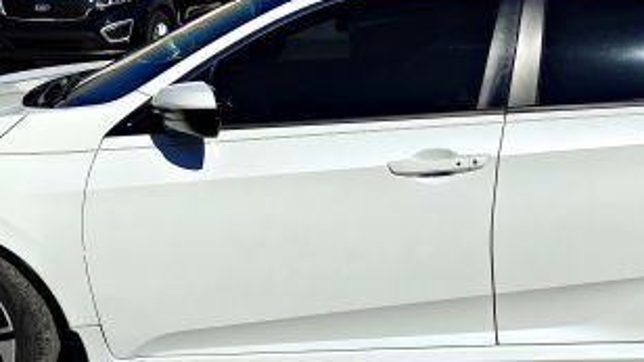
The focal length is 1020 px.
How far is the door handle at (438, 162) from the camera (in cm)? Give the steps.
Opposite edges: (387, 166), (489, 159)
Real span ≈ 28.3 cm
Apparent span = √((489 - 387)² + (166 - 159)²) = 102 px
Depth = focal length × real span / apparent span = 1020 × 28.3 / 102 = 283.0 cm
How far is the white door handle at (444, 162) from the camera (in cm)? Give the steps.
Opposite edges: (387, 166), (489, 159)
Real span ≈ 28.3 cm
Apparent span = √((489 - 387)² + (166 - 159)²) = 102 px
Depth = focal length × real span / apparent span = 1020 × 28.3 / 102 = 283.0 cm
